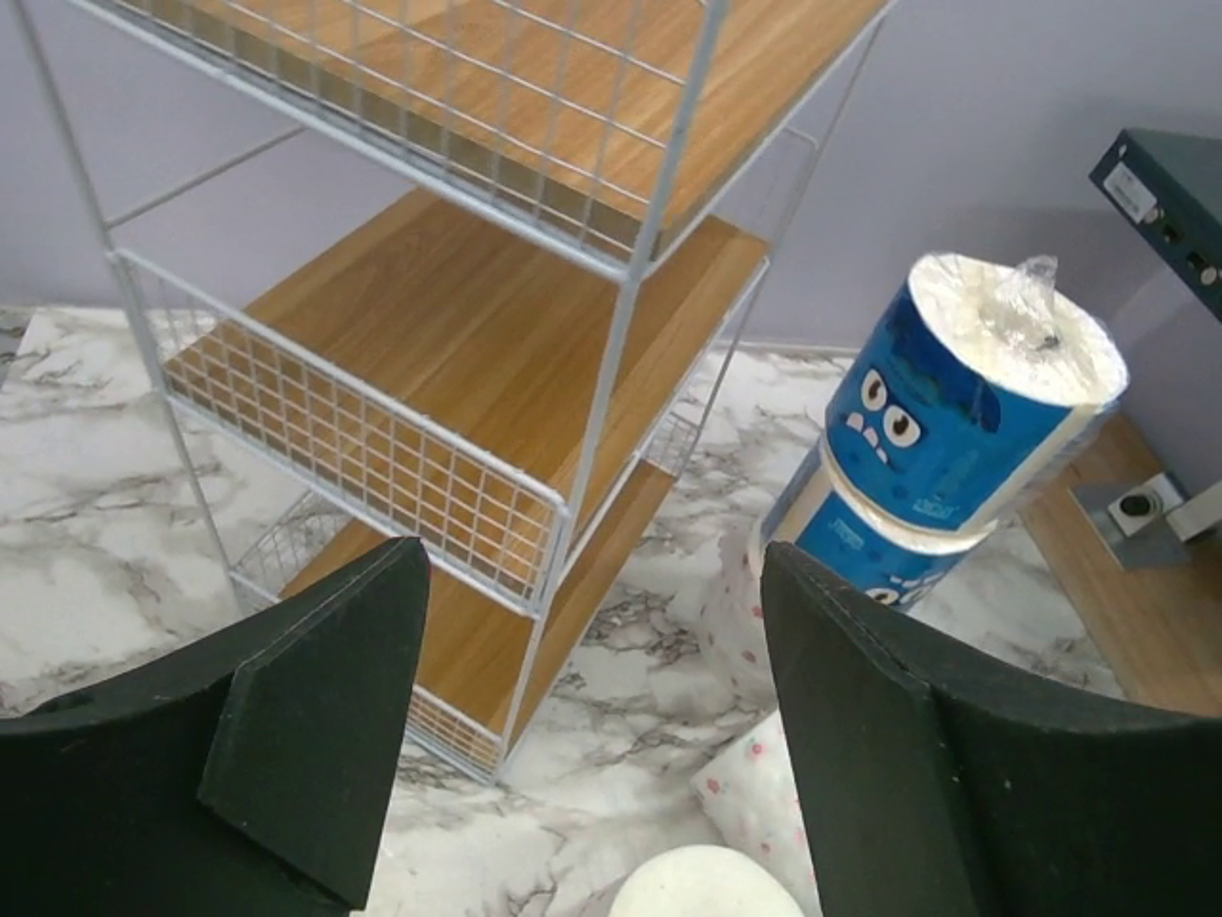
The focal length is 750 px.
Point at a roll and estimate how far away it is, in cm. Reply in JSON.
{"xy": [986, 381], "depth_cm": 32.9}
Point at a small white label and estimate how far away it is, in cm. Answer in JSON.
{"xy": [1127, 190], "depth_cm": 58.0}
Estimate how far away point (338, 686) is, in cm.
10.2
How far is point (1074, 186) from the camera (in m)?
0.725
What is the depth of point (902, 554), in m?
0.404
